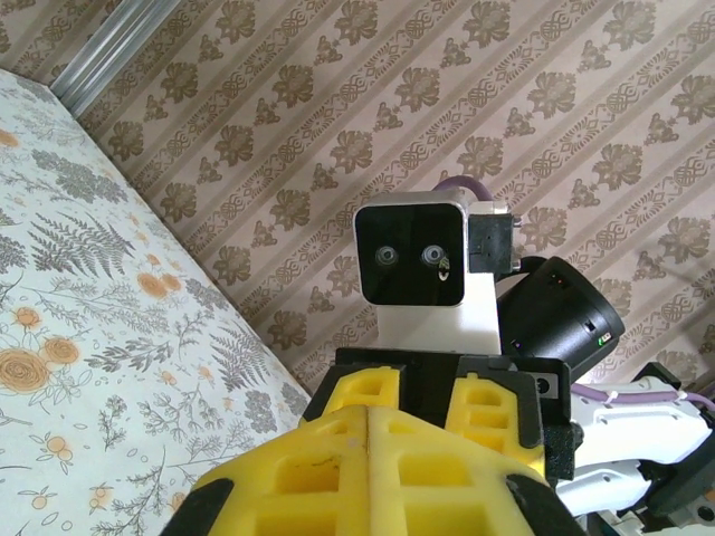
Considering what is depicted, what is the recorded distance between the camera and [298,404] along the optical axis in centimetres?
61.1

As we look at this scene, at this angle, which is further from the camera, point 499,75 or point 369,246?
point 499,75

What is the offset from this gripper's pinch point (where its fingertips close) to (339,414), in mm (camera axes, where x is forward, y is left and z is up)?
(-9, 6, 6)

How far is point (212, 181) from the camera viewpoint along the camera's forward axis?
71.3cm

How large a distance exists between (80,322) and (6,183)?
0.187 meters

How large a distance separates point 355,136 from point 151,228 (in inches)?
13.15

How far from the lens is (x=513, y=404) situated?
12.7 centimetres

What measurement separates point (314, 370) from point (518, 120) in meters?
0.498

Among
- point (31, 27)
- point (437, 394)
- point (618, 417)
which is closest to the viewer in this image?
point (437, 394)

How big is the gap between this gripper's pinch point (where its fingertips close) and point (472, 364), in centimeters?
6.8

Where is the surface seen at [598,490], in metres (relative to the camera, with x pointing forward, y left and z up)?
(0.390, -0.215, -0.201)

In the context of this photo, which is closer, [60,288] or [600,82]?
[60,288]

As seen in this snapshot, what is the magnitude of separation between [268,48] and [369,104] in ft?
0.608

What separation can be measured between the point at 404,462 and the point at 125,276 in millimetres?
518

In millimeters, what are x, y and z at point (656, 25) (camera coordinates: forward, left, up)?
(600, -411, 339)

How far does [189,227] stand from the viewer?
72.6cm

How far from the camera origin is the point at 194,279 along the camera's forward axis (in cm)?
62.5

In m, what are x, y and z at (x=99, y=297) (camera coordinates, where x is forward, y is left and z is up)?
(0.445, 0.270, -0.030)

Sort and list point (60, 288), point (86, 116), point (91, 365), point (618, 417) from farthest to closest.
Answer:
point (86, 116) → point (60, 288) → point (91, 365) → point (618, 417)

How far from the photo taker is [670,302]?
0.623 m

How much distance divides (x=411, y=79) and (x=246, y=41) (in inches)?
10.68

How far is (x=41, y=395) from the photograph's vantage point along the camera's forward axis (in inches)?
12.74

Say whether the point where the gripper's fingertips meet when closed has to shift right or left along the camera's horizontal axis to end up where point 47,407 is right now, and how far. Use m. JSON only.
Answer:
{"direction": "left", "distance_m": 0.235}

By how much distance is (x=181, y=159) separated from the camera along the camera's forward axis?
0.719 metres

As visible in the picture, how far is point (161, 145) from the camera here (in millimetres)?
723

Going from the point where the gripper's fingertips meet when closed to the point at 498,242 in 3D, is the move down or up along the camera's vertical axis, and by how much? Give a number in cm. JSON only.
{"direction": "up", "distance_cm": 4.4}

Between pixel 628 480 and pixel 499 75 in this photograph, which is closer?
pixel 628 480
